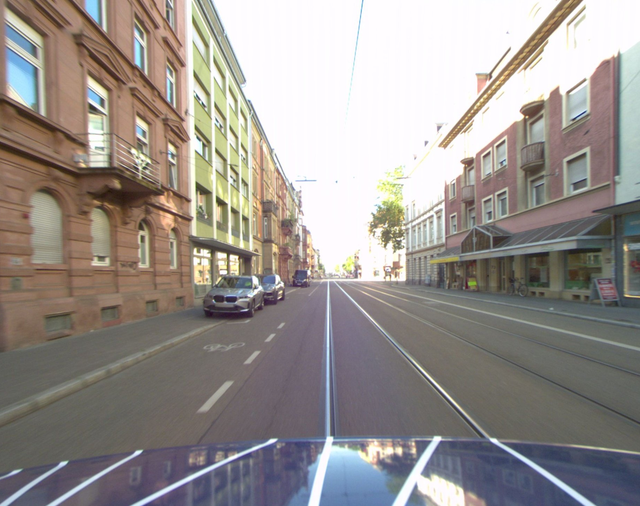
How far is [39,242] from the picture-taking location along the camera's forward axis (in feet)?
26.2

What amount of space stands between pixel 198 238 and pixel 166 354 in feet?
33.0

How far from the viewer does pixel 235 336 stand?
9055 mm

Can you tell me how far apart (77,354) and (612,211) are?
16.8 m

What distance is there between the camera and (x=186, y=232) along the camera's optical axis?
50.8 feet

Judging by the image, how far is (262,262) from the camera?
32.3 m

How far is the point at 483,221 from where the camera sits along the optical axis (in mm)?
22878

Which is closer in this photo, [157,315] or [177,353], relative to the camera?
[177,353]

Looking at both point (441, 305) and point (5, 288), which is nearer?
point (5, 288)

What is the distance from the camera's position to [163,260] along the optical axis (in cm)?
1326

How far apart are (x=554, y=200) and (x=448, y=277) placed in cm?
1490

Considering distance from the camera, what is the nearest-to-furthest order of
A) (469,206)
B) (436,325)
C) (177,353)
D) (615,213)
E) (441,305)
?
(177,353) < (436,325) < (615,213) < (441,305) < (469,206)

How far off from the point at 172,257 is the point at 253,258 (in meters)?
13.7

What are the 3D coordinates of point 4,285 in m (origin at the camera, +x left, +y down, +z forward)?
(6.57, 0.70, 6.84)

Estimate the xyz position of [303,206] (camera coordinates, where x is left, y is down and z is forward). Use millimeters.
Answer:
(4011, -11258, 79853)

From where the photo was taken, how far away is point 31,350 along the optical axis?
714 cm

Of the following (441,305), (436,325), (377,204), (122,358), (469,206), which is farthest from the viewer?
(377,204)

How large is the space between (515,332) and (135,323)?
1188cm

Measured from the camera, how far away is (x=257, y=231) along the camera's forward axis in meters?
31.3

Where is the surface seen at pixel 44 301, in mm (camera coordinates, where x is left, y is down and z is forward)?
(6584, 1192, 7768)

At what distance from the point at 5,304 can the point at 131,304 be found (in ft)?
13.3

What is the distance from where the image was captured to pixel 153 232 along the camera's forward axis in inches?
498

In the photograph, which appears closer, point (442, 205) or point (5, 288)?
point (5, 288)
